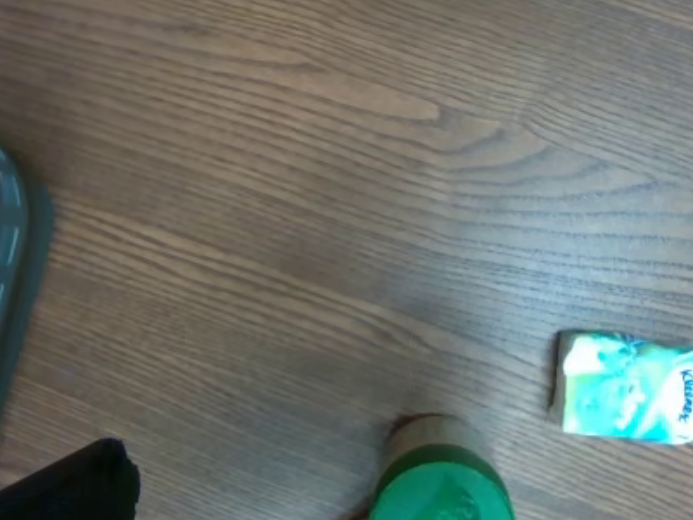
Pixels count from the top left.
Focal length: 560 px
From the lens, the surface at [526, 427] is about 0.311 meters away.
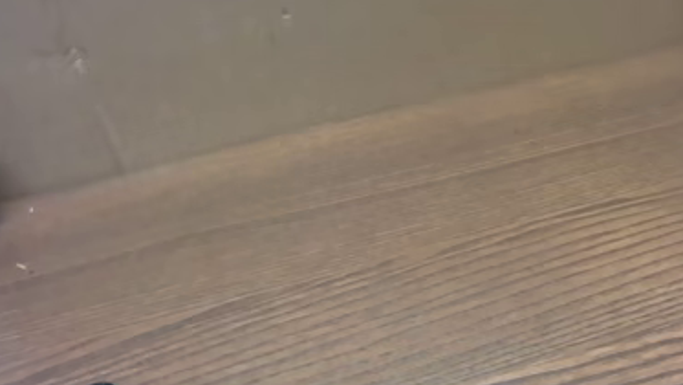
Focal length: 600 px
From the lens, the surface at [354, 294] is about 0.379 meters away.
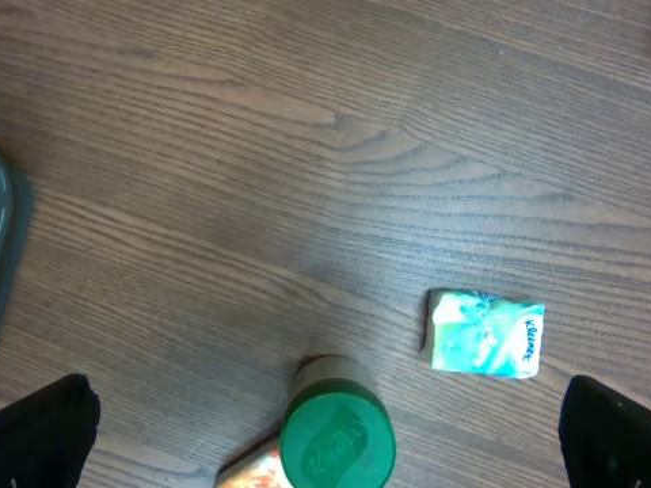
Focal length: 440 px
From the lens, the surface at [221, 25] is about 0.327 meters away.
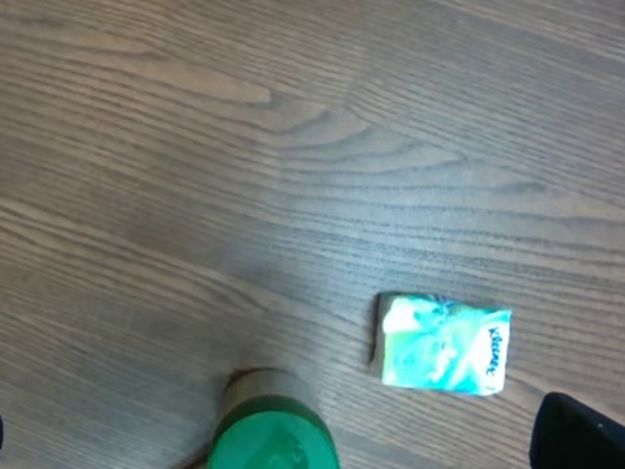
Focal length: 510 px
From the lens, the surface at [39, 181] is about 0.309 meters away.
